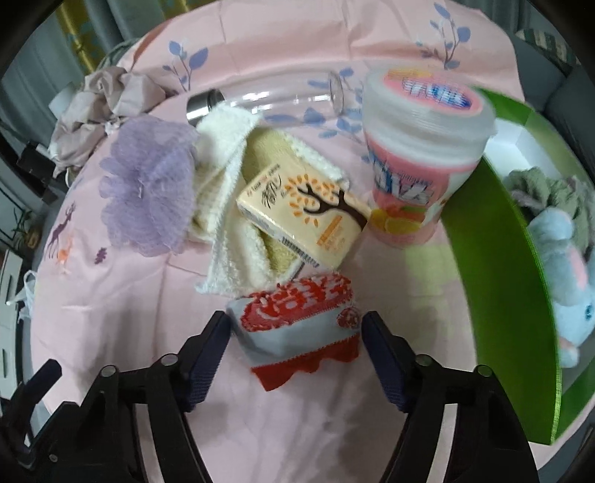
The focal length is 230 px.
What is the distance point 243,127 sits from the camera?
15.4 centimetres

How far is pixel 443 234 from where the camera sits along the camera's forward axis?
0.144 metres

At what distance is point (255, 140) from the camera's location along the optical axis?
16.7 centimetres

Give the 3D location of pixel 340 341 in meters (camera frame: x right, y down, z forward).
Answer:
(0.022, 0.044, 0.107)

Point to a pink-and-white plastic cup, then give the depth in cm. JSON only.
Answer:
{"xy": [424, 148], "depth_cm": 7.1}

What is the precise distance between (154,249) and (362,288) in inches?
6.43

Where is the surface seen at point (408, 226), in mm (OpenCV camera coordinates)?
(69, -17, 129)

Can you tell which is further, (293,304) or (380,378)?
(293,304)

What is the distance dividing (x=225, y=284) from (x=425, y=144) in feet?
0.394

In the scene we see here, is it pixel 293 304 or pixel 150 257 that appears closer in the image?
pixel 293 304

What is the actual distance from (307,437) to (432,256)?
0.144m

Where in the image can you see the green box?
(494, 207)

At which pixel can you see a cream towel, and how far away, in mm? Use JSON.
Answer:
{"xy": [231, 237], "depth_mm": 132}

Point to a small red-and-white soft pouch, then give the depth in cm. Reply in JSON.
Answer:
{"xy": [297, 316], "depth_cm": 10.4}

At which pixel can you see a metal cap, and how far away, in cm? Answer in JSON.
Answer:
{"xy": [203, 106], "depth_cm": 18.8}

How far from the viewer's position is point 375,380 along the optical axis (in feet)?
0.374

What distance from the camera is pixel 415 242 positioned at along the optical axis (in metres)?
0.142

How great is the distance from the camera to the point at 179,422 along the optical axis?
0.045m

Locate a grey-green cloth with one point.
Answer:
(539,185)

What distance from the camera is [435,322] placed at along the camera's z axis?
0.121 metres

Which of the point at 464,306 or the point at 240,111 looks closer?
the point at 464,306

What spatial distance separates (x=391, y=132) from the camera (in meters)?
0.076
